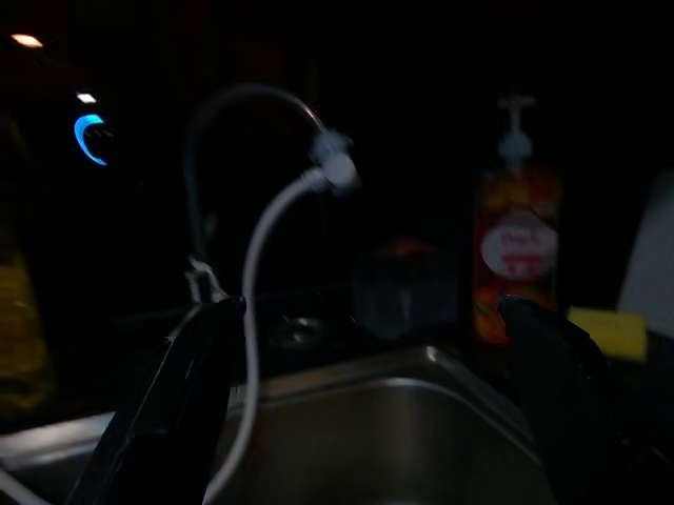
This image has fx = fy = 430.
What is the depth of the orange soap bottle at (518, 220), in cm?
42.5
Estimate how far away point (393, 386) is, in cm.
48.1
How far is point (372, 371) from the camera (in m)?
0.498
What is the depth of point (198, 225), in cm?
45.4
